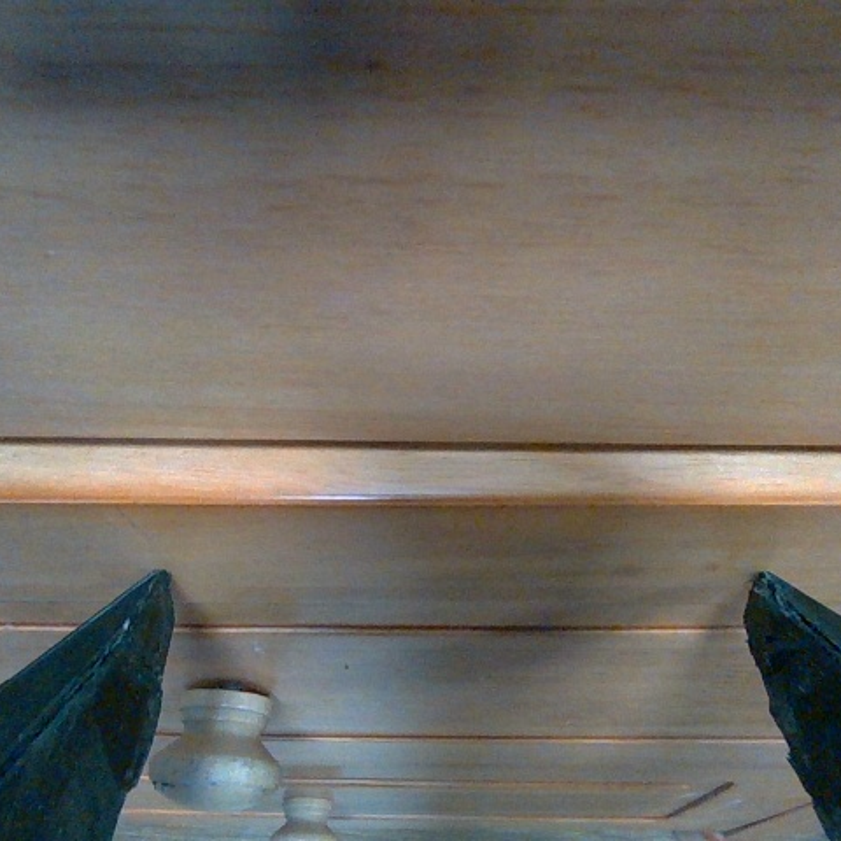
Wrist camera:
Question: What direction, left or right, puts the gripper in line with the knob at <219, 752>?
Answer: Confirmed: left.

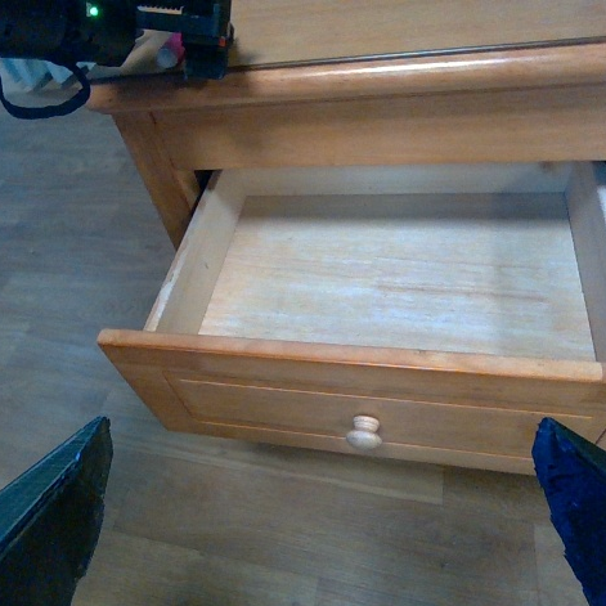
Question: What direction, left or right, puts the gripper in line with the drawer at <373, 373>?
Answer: Confirmed: right.

